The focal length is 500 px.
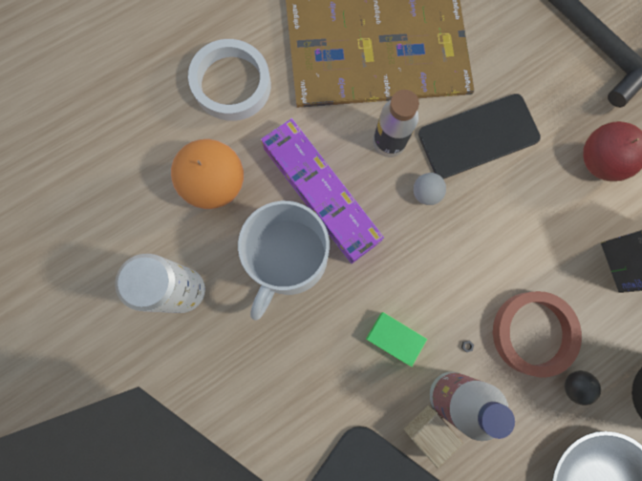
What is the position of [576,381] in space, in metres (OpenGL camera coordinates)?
(0.295, -0.163, -0.554)

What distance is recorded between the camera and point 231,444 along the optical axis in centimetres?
57.3

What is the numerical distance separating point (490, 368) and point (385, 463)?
16.6cm

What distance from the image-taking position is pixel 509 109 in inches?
24.84

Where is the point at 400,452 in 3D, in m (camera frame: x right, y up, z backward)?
(0.091, -0.243, -0.563)

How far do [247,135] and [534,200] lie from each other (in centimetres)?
37.4

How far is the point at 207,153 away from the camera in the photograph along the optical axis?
55.2 cm

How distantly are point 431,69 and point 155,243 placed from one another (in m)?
0.408

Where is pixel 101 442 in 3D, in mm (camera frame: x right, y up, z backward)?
(-140, -130, -332)

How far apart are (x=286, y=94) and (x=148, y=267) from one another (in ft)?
0.966

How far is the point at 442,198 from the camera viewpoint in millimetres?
620

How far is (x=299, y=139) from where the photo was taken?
0.592 m

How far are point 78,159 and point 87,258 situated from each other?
4.75 inches

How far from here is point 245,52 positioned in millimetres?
628

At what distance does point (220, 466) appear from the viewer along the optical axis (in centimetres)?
42.2

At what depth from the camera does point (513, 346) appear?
59.1cm

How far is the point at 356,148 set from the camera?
0.629 meters
